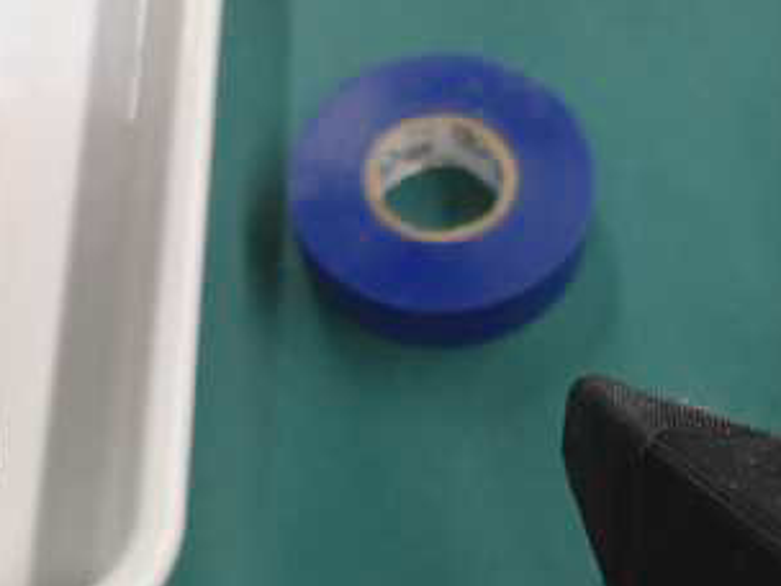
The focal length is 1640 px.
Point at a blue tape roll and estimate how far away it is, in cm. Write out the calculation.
Location: (468, 286)
Endpoints: (291, 200), (592, 200)
Size in pixels = 592 - 291 = 301 px
True size: about 7.3 cm
Depth = focal length * true size / size in pixels = 1640 * 7.3 / 301 = 39.8 cm
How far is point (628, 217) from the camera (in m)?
0.41
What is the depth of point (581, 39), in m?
0.44
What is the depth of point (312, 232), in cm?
39.8
